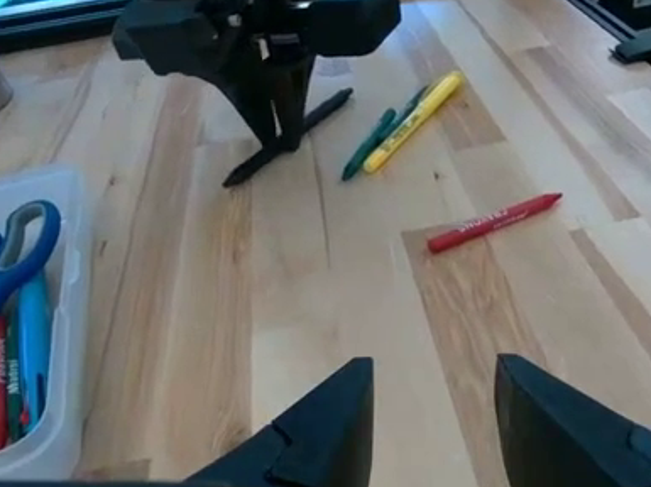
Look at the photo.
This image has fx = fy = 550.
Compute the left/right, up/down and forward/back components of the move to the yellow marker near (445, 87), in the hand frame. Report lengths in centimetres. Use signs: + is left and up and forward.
-3.3, 5.7, 35.1
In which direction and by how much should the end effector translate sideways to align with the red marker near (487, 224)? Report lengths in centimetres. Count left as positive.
-4.5
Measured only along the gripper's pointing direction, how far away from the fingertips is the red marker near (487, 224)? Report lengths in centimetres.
20.7
